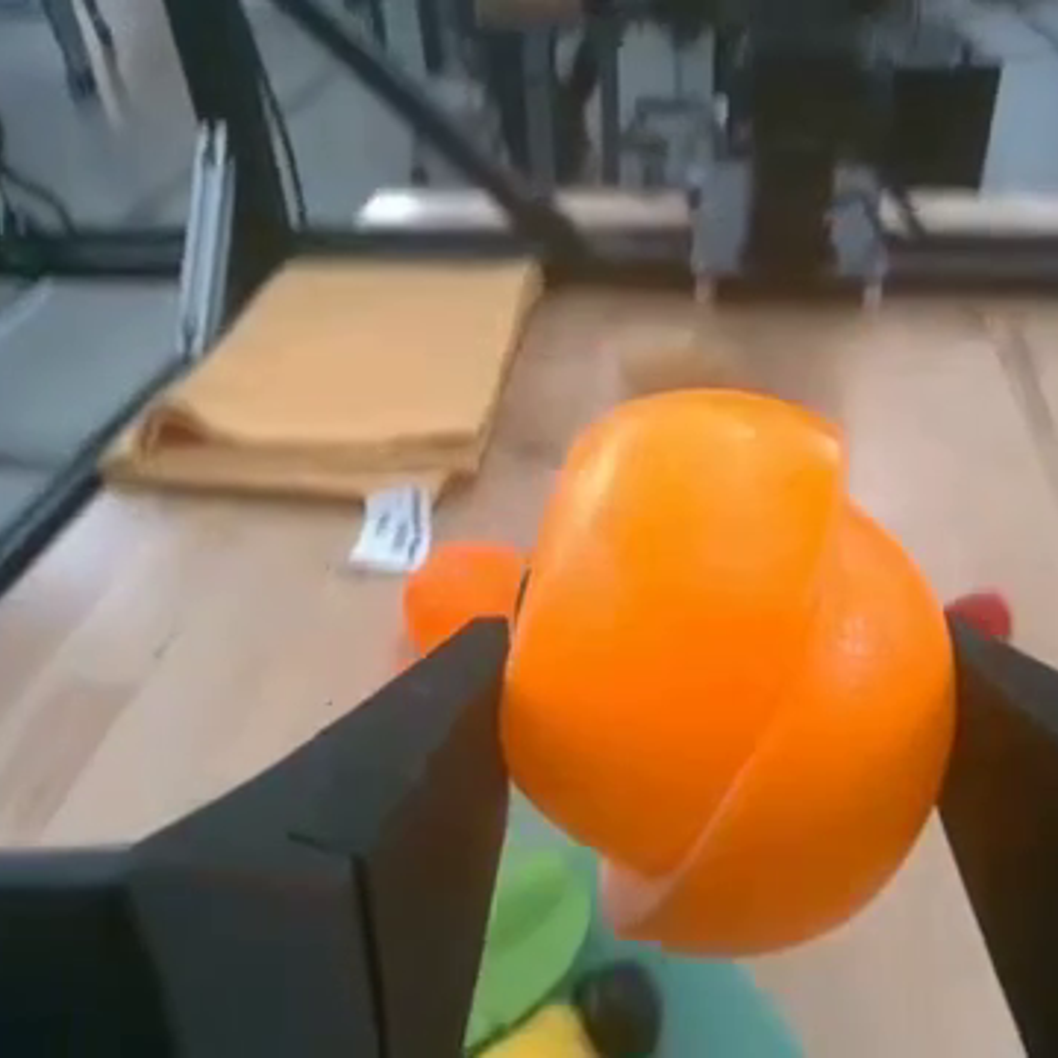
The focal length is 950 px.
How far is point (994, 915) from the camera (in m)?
0.081
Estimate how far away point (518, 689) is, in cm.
9.0
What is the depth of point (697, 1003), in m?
0.252
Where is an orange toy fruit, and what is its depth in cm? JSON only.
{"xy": [727, 689], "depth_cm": 8.3}
